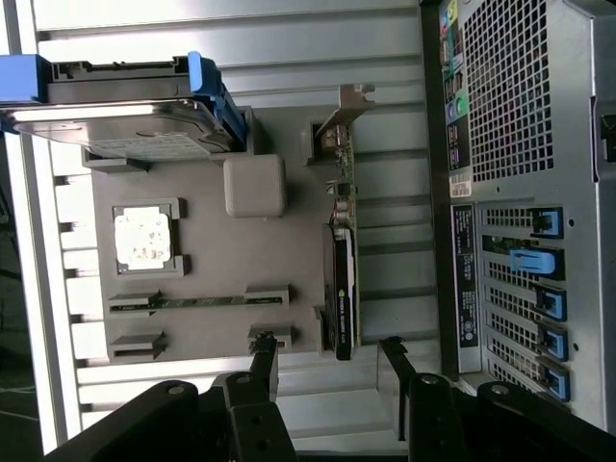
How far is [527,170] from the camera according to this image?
0.205m

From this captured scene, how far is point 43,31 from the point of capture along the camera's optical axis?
0.314m

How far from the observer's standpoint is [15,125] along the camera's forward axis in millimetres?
179

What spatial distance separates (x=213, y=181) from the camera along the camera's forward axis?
1.042 feet

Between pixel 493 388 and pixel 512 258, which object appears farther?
pixel 512 258

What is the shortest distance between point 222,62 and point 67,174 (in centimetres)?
16.3

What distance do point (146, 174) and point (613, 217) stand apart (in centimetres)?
31.0

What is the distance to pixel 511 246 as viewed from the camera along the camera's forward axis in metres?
0.260

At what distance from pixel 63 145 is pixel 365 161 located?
258 millimetres

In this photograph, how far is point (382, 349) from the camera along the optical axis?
13.1cm

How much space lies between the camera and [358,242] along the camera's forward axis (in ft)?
1.076

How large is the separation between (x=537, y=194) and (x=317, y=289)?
0.601ft

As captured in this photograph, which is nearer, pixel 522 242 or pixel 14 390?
pixel 522 242

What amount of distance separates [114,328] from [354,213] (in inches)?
9.05

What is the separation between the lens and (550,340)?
19.2 centimetres

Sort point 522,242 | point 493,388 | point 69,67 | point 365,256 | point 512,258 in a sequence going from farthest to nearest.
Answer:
1. point 365,256
2. point 522,242
3. point 512,258
4. point 69,67
5. point 493,388

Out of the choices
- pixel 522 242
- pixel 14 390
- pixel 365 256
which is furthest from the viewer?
pixel 14 390

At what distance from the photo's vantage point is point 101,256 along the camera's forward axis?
31.7 cm

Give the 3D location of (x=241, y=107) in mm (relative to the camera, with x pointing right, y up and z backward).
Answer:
(-48, 94, -276)

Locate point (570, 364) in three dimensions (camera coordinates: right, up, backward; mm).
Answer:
(127, -62, -180)

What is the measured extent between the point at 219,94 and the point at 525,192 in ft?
0.553

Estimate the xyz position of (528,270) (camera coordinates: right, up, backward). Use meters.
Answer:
(0.117, -0.018, -0.198)

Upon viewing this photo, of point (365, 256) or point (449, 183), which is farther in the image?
point (365, 256)
